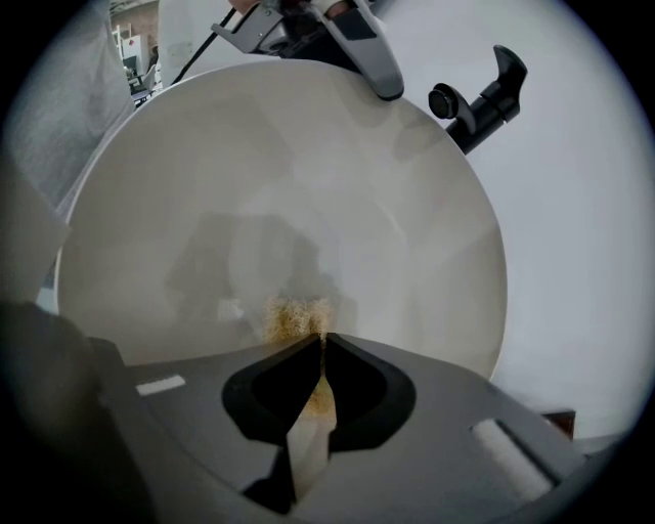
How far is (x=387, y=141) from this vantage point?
12.6cm

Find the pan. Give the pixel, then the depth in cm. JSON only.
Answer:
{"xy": [306, 153], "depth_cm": 12.7}

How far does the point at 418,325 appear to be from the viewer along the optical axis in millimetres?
154

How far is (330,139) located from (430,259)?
159mm

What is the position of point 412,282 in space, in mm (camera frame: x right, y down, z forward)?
(95, 26, 156)

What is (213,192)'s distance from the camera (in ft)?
0.359

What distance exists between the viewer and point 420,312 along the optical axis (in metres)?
0.153

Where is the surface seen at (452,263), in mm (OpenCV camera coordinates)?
(135, 4, 138)

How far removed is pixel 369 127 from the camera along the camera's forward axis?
11.9 cm

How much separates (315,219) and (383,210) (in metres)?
0.071

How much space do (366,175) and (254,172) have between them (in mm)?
108

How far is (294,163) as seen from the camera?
12.9 centimetres

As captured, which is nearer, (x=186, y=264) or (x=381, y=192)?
(x=186, y=264)

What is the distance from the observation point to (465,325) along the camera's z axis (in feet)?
0.409

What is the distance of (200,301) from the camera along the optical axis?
0.116 m

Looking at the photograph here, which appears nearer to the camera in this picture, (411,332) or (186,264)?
(186,264)

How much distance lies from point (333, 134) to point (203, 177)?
12.4 centimetres
